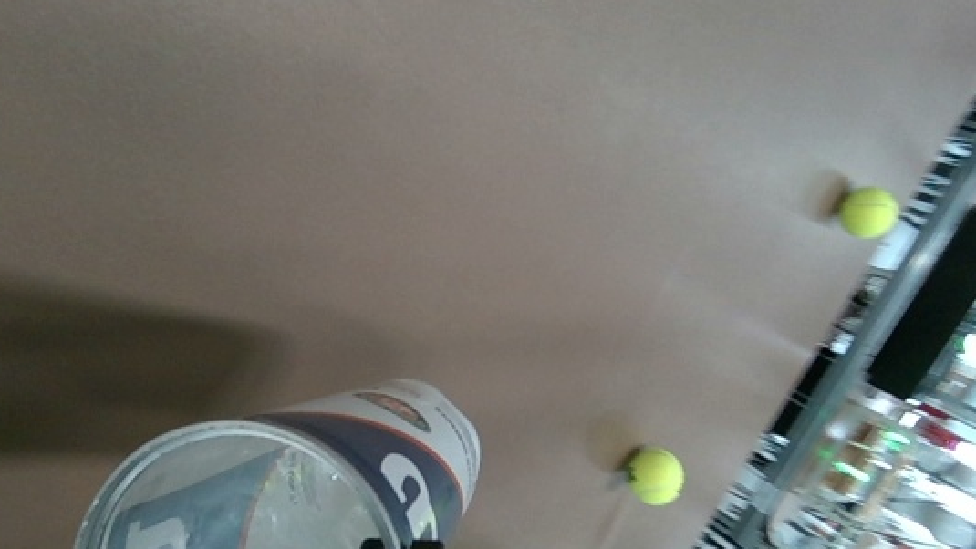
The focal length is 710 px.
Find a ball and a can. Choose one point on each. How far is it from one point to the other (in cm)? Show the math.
Ball: at (867, 214), depth ≈ 92.0 cm
Can: at (230, 526), depth ≈ 20.8 cm
Gap in the image plane ≈ 65.5 cm
Depth gap = 92.0 - 20.8 = 71.2 cm
Straight-line distance = √(gap in the image plane² + depth gap²) = √(65.5² + 71.2²) = 96.7 cm
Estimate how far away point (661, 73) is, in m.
0.496
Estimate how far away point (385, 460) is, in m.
0.175
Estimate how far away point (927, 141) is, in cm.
111.5
